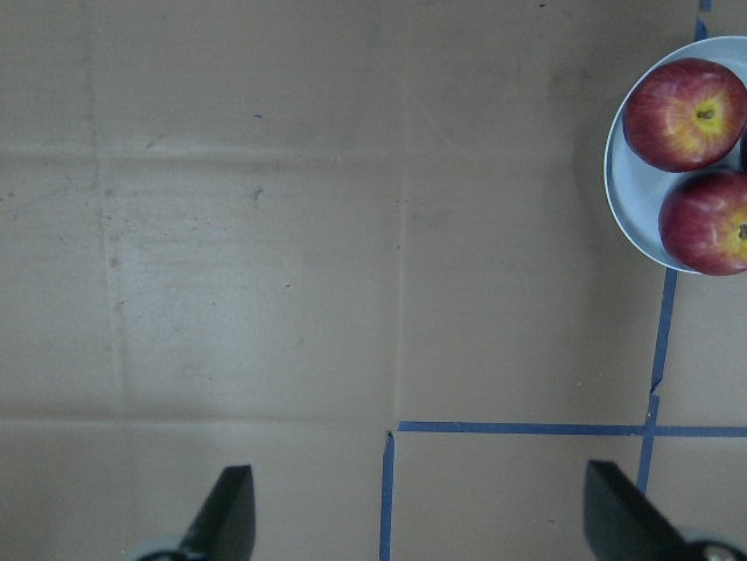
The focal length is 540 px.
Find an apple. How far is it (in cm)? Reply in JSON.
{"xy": [685, 111], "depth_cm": 36.7}
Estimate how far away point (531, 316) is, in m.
0.470
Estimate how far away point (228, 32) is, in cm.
42.4
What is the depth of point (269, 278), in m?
0.463
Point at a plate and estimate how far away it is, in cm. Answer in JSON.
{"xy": [636, 186], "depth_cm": 43.8}
